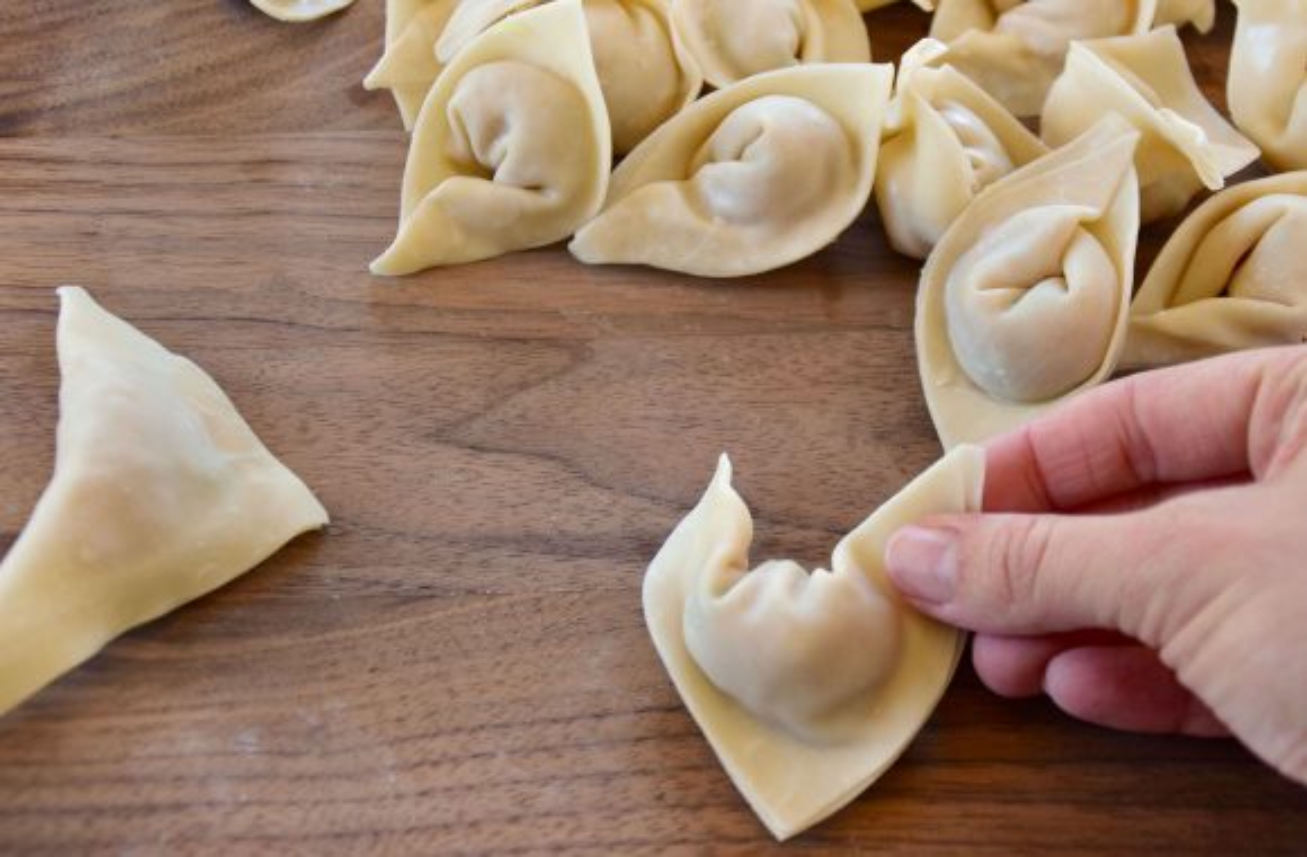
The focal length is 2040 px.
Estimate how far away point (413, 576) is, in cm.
41.3
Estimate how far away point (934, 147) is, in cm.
45.3
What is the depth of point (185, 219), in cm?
46.2
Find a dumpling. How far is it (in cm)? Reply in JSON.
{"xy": [803, 650], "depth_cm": 38.6}
